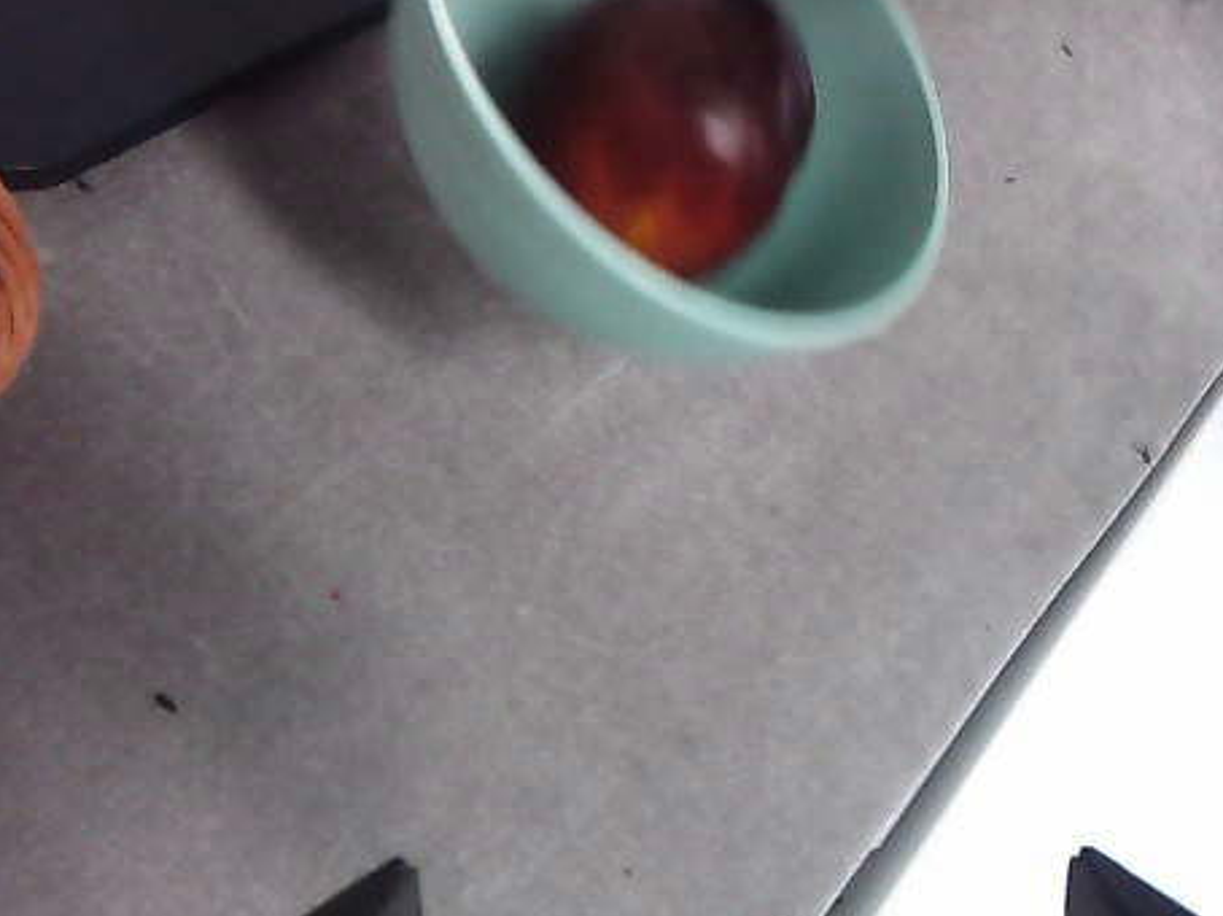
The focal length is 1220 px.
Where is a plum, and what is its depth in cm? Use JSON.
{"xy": [674, 114], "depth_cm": 26.1}
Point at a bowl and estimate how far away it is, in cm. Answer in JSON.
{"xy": [876, 203], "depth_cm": 29.9}
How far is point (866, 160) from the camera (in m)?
0.30
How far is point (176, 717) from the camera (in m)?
0.27
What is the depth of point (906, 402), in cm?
38.6
